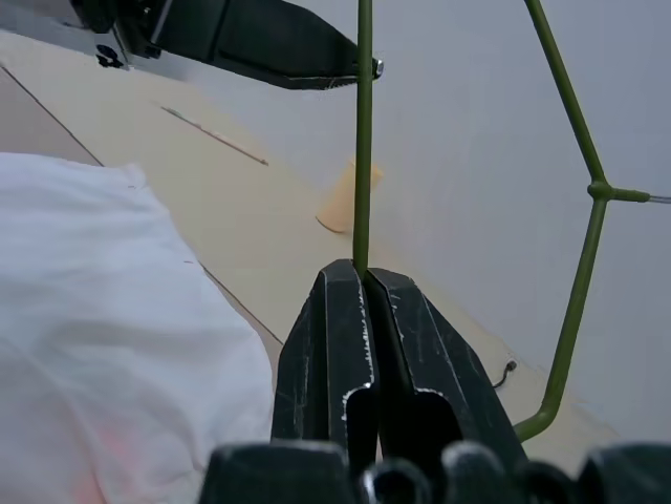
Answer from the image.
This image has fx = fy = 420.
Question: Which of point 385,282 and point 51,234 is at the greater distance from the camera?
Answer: Point 51,234

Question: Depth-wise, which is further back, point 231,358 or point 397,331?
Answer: Point 231,358

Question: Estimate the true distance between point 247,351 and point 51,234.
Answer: 18.3 cm

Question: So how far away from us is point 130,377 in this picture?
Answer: 25.0 cm

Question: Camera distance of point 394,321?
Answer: 6.8 cm

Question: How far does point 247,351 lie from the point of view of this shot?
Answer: 31.9 cm

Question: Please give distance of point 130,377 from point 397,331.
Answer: 23.5 cm

